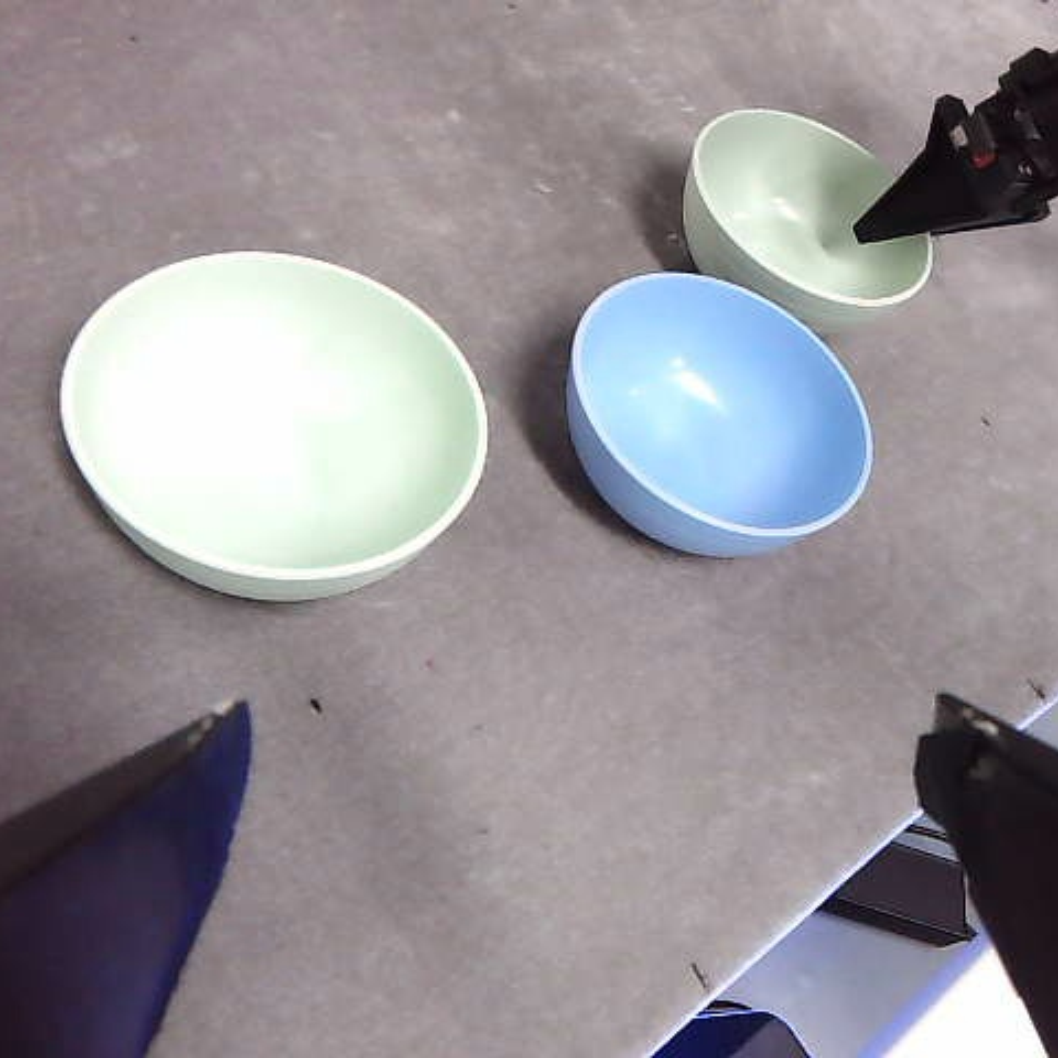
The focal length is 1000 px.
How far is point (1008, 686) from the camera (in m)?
0.462
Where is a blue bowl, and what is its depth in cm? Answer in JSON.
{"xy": [719, 424], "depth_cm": 47.3}
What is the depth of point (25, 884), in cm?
7.3
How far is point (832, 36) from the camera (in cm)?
74.2
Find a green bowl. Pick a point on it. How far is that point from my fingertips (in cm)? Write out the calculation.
Where the fingertips would meet: pixel (591, 732), depth ≈ 13.3 cm
Green bowl: pixel (274, 424), depth ≈ 39.1 cm
Ahead = object depth - fingertip depth = 39.1 - 13.3 = 25.8 cm
Right of the fingertips ≈ -12.4 cm
Down from the fingertips ≈ -6.8 cm
Total distance = √(ahead² + right² + down²) = √(25.8² + (-12.4)² + (-6.8)²) = 29.4 cm
